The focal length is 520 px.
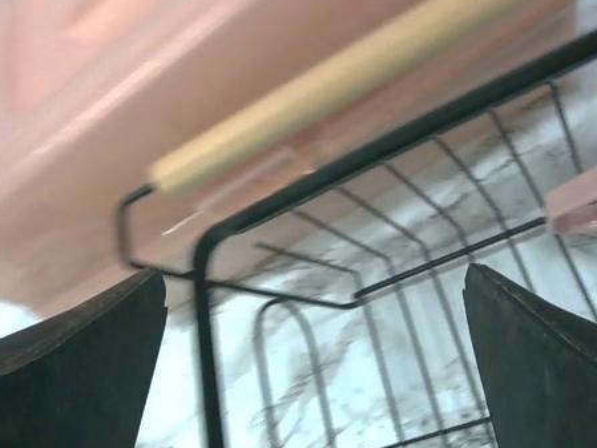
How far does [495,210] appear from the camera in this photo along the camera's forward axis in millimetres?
345

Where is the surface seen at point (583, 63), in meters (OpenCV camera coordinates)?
(0.113, -0.064, 0.196)

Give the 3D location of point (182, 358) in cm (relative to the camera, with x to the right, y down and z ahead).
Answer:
(-9.9, 11.5, 45.8)

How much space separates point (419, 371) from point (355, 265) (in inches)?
3.55

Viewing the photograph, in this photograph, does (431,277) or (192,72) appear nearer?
(192,72)

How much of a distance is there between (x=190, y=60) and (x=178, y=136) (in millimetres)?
45

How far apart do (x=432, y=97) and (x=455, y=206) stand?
5.54 inches

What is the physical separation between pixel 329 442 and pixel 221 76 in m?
0.258

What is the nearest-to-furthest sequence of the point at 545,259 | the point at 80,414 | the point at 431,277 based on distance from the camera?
the point at 80,414
the point at 545,259
the point at 431,277

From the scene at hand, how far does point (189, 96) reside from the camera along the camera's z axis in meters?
0.252

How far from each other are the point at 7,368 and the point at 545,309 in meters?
0.097

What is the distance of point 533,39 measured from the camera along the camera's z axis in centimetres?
24.3

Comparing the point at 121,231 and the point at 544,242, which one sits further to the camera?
the point at 544,242

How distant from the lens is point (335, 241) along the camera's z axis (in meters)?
0.407

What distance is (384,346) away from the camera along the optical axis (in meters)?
0.363

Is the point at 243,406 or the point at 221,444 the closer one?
the point at 221,444

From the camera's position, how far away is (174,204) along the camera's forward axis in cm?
30.9

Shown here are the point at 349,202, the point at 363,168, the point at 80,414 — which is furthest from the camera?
the point at 349,202

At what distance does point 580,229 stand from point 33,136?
29.9cm

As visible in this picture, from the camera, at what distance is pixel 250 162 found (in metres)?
0.288

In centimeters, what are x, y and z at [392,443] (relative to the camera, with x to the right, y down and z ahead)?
(6.2, 14.4, 34.3)

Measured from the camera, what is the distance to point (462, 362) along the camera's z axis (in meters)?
0.332

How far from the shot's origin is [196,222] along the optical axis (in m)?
0.325
